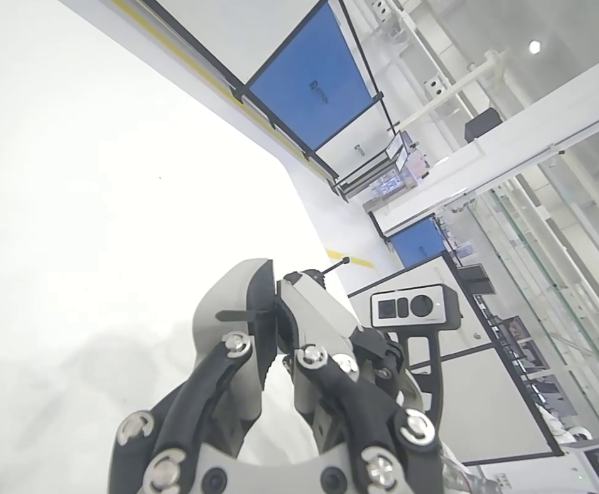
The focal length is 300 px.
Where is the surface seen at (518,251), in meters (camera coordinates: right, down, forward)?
(3.568, 0.100, 4.974)

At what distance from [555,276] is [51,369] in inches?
242.15

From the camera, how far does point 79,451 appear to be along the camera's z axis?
13.6cm

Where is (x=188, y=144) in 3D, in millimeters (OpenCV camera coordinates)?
(-155, -140, 398)

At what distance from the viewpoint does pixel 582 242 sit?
4.653 m

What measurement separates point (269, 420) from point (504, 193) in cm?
627.5

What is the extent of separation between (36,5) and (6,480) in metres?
0.417

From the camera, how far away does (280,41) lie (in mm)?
2207

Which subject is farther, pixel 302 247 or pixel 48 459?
pixel 302 247

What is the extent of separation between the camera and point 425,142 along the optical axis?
5.474 meters

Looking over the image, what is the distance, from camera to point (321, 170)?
3849mm

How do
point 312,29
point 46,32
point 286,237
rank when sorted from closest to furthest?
point 46,32, point 286,237, point 312,29

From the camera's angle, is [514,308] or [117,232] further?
[514,308]

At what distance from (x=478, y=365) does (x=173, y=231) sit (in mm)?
1117

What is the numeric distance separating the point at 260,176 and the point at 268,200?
0.055 meters

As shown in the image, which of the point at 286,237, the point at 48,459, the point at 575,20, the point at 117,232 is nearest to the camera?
the point at 48,459

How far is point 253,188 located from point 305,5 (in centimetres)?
215.7

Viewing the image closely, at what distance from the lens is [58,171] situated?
217 millimetres

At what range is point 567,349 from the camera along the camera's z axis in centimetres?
429.1

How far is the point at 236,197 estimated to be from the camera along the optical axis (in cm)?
44.4

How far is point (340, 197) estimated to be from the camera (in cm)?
402.8

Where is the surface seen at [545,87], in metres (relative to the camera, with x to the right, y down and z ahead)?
(3.373, -2.182, 4.424)

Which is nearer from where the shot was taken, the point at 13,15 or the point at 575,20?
the point at 13,15
